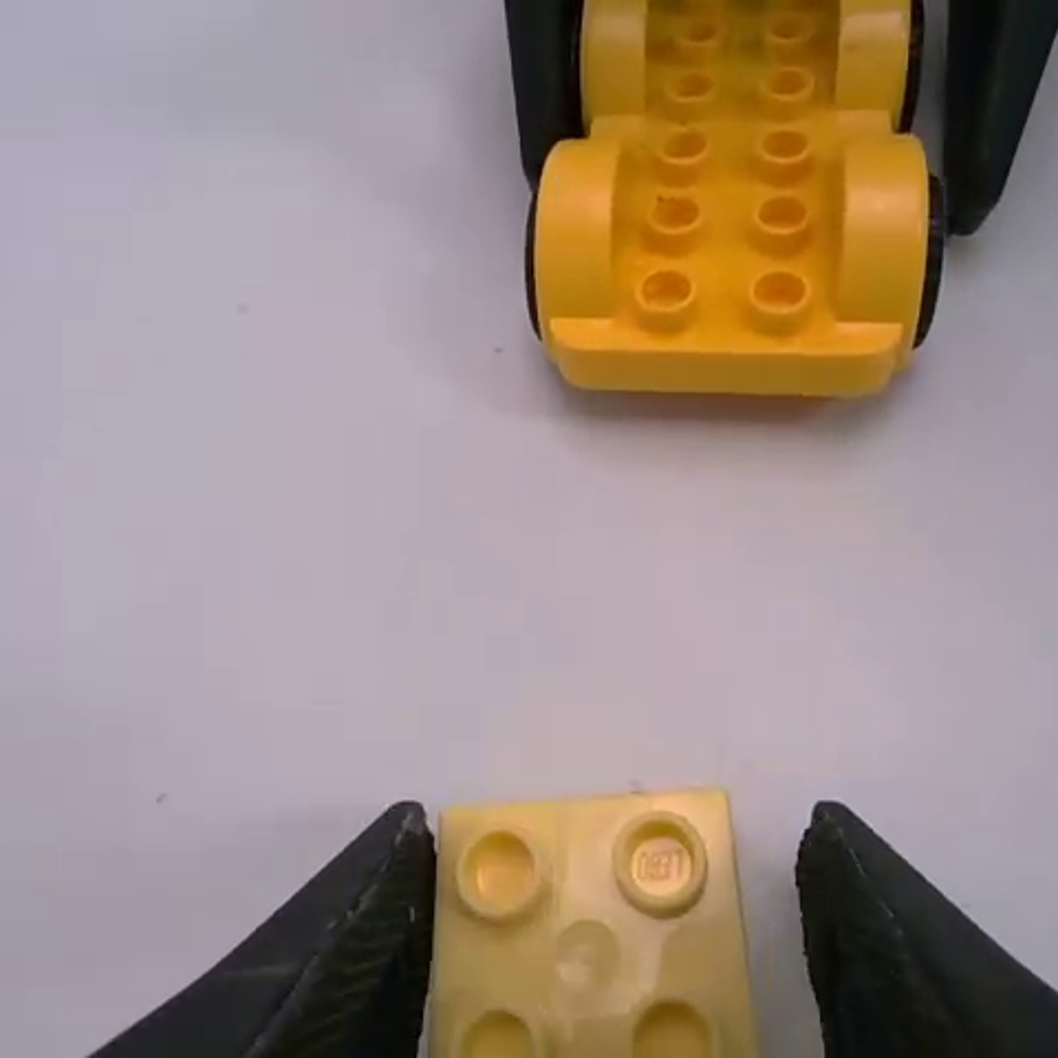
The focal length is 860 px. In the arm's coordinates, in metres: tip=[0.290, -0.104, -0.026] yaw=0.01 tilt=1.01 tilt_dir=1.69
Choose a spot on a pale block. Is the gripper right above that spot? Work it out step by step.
Pale block: at (587, 959)
Spot straight below the gripper: (614, 849)
Gap right in the image ≈ -0.002 m
Gap up in the image ≈ -0.011 m
Image right, in the arm's axes = (cos(yaw), sin(yaw)) = (cos(0.01), sin(0.01)) = (1.000, 0.010)
Image up, in the arm's axes = (-sin(yaw), cos(yaw)) = (-0.010, 1.000)
Move = gap right × image right + gap up × image up = -0.002 × (1.000, 0.010) + (-0.011) × (-0.010, 1.000) = (-0.002, -0.011) m
New position = tip + move = (0.290, -0.104) + (-0.002, -0.011) = (0.288, -0.115) m
Distance to move = √((-0.002)² + (-0.011)²) = 0.011 m
Lined up (within 0.02 m)? 0.011 < 0.02, so yes
